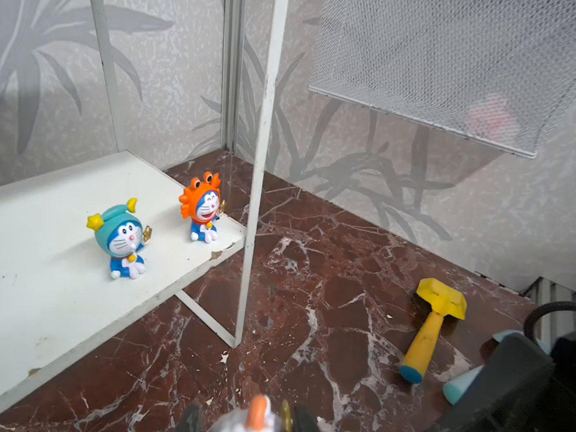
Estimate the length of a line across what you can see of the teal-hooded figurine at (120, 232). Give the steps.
True size ≈ 4.9 cm
Opposite edges: (109, 208), (141, 274)
Size in the image = √((141 − 109)² + (274 − 208)²) = 73 px
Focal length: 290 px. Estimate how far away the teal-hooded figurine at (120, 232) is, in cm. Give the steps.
Distance from the camera = focal length × true size / size in the image = 290 × 4.9 / 73 = 19.5 cm
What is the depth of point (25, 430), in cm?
27.8
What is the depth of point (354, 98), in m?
0.474
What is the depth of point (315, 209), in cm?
60.2
